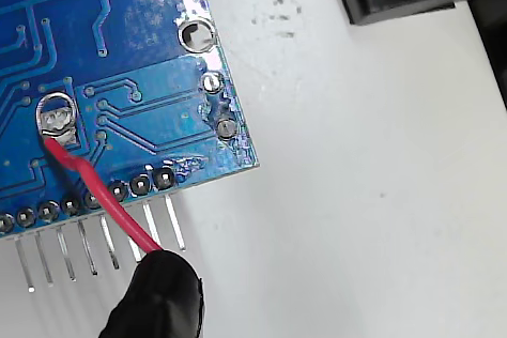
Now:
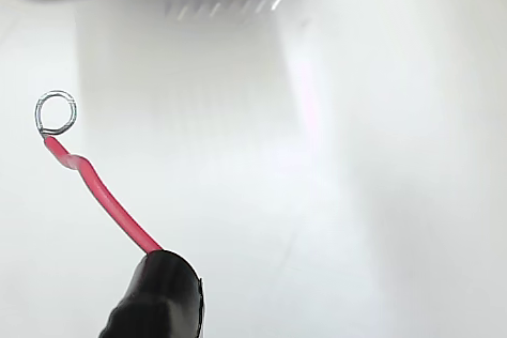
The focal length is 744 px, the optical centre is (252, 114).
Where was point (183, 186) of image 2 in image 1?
out of view
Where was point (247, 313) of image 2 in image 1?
out of view
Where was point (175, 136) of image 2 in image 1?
[73, 335]
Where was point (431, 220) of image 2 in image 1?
out of view
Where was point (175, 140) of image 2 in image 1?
out of view
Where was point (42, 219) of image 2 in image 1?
out of view
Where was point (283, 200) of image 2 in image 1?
out of view
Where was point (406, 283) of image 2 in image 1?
out of view
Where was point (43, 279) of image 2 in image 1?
out of view
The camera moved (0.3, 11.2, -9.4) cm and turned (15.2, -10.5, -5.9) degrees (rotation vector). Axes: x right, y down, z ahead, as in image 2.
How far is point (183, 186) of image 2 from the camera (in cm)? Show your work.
In image 1: out of view, so can't triangulate
Depth ≈ 28.2 cm
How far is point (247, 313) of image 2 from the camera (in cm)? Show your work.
In image 1: out of view, so can't triangulate
Depth ≈ 26.0 cm
